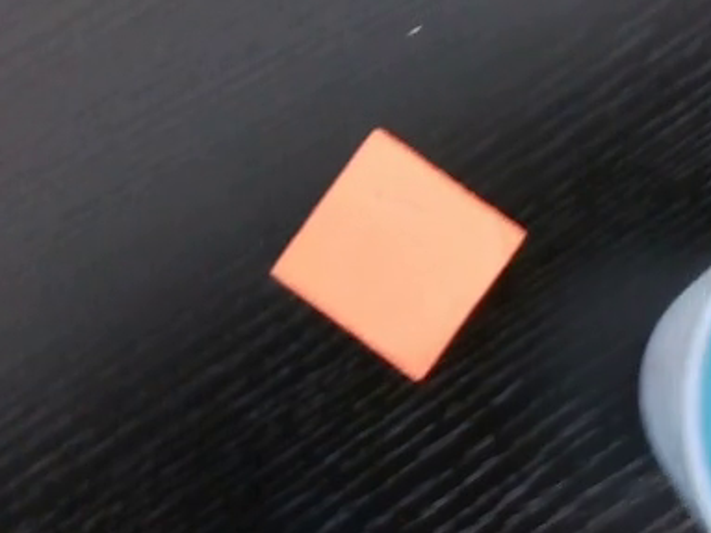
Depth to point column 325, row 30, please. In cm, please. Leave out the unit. 27.8
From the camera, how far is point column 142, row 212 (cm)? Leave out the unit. 27.4
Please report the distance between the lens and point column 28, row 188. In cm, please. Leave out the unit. 27.7
